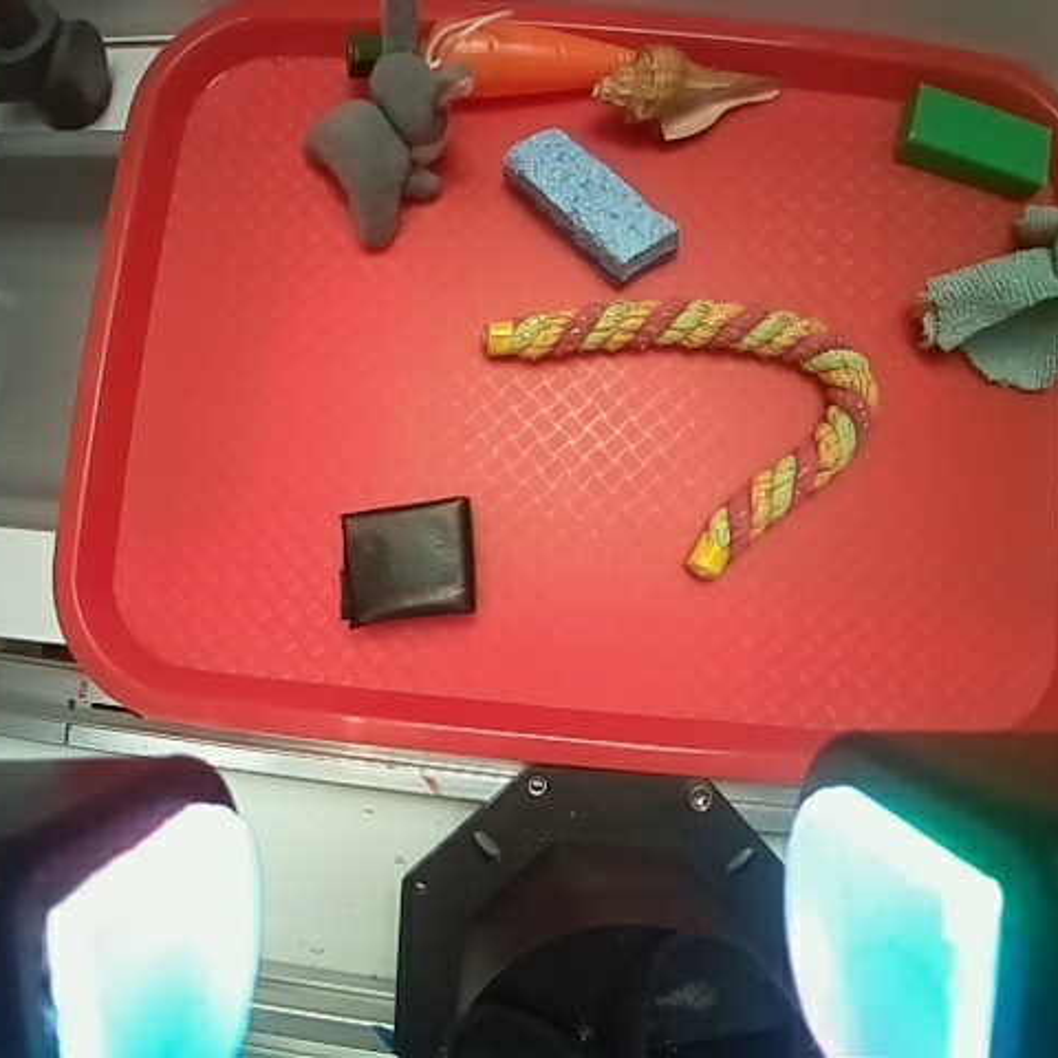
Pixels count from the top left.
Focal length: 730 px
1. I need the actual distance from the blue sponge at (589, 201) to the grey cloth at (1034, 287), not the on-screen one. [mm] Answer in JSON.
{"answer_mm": 167}
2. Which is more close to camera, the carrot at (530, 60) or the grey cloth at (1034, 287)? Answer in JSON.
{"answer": "grey cloth"}
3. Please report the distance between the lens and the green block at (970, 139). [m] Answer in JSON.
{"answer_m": 0.285}
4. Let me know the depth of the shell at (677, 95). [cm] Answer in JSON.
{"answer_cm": 28.3}
